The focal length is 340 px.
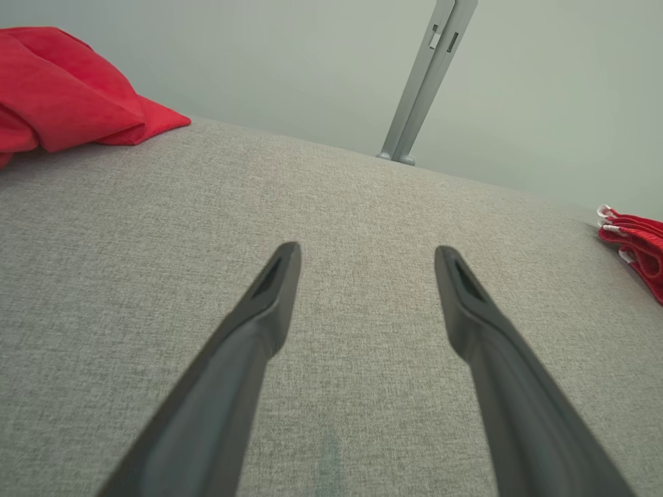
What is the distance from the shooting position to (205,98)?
1.909ft

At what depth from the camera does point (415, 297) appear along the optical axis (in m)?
0.23

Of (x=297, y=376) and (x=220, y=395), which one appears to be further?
(x=297, y=376)

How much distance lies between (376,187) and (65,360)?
0.27m

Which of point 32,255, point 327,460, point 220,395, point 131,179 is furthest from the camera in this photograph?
point 131,179

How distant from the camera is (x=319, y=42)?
538 mm

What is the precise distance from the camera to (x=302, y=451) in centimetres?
15.4

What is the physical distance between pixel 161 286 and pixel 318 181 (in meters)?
0.17

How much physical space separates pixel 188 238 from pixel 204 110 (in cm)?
46.5

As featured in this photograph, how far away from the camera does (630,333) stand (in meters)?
0.27

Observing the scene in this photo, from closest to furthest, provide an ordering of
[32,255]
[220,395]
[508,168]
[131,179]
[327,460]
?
[220,395] < [327,460] < [32,255] < [131,179] < [508,168]

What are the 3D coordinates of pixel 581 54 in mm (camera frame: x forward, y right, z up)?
(587, 482, 377)

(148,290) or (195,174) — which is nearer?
(148,290)

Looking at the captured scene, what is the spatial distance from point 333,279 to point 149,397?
11.9 cm

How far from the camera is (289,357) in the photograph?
0.597ft

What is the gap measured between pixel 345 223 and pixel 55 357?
7.59 inches

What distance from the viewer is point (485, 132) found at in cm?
69.4

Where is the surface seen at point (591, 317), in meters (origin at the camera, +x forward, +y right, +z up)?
(0.271, 0.224, -0.060)

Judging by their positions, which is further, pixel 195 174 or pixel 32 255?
pixel 195 174

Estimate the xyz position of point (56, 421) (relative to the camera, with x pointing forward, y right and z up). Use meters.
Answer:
(0.139, -0.111, -0.070)

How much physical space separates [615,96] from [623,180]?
259mm

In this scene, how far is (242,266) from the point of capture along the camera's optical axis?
21.6 cm

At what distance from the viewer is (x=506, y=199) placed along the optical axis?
0.41 m
